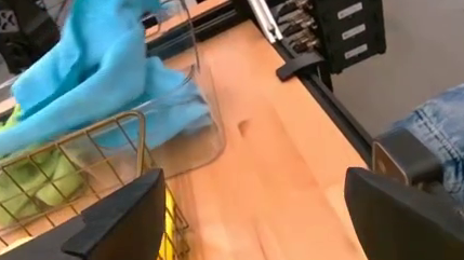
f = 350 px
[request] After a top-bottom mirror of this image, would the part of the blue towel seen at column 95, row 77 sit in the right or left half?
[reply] Left.
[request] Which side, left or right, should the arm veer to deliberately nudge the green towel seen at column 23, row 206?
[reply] Left.
